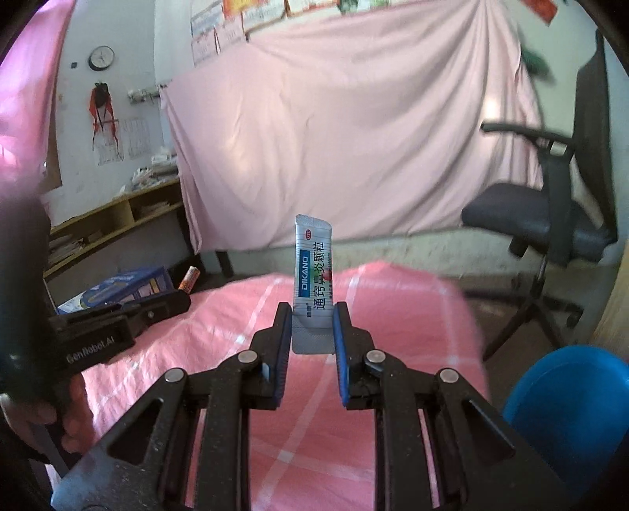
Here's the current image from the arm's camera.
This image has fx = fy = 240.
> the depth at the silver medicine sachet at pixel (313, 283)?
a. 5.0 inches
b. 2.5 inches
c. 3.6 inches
a
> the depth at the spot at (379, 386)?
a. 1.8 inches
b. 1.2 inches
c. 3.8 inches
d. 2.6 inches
d
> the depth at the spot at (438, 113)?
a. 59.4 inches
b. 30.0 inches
b
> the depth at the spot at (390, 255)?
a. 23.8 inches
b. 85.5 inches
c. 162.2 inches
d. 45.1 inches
d
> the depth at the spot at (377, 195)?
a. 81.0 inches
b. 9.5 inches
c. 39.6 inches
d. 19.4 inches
c
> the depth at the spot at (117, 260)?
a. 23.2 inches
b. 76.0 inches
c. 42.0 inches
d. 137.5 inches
c
